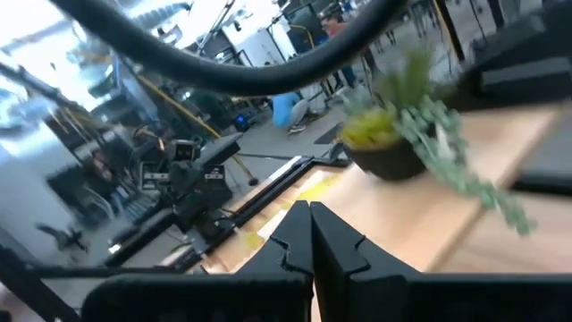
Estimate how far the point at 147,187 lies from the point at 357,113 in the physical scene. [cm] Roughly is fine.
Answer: 48 cm.
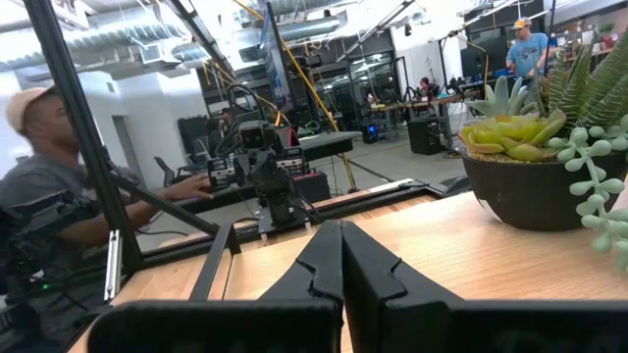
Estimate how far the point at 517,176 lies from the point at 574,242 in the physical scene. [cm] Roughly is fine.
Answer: 6 cm.
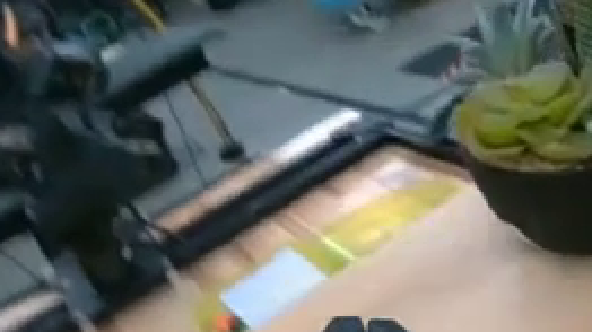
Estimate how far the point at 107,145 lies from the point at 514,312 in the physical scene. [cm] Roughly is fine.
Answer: 41 cm.
